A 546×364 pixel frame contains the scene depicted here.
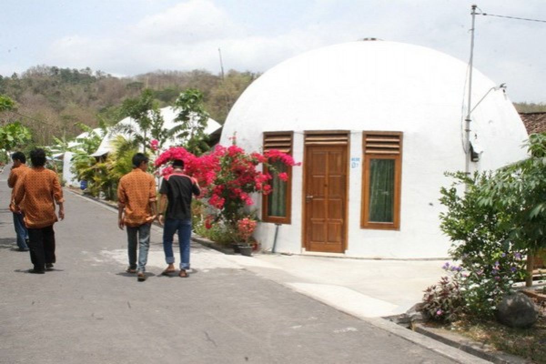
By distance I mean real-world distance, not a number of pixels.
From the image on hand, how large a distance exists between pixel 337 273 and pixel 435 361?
5339 millimetres

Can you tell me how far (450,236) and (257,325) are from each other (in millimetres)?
2777

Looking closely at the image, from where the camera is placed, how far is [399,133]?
12.8 meters

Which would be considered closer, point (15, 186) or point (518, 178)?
point (518, 178)

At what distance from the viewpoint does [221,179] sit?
1316 cm

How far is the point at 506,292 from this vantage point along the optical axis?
283 inches

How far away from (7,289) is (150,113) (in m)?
15.6

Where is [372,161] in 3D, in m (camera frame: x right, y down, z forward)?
(2.11, -0.44, 12.86)

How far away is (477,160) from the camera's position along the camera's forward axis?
13344mm

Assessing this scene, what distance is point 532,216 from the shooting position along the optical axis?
18.3 ft

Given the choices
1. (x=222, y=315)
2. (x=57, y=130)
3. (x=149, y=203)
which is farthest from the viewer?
(x=57, y=130)

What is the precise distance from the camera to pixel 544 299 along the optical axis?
7.86 metres

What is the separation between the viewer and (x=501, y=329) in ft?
23.0

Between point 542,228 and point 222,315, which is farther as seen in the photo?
point 222,315

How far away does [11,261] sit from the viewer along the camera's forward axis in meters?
10.4

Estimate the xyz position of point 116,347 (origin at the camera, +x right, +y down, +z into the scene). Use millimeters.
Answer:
(-1500, 1587, 5855)

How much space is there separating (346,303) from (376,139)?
524cm

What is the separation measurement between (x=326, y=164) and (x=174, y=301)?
19.7ft

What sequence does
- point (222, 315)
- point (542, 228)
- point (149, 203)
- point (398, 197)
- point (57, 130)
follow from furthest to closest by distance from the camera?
point (57, 130) → point (398, 197) → point (149, 203) → point (222, 315) → point (542, 228)

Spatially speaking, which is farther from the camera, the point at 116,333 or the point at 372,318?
the point at 372,318

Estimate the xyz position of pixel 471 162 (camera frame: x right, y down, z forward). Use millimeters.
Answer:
(4347, -423, 13352)

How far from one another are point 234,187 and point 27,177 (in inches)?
187

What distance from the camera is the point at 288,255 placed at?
521 inches
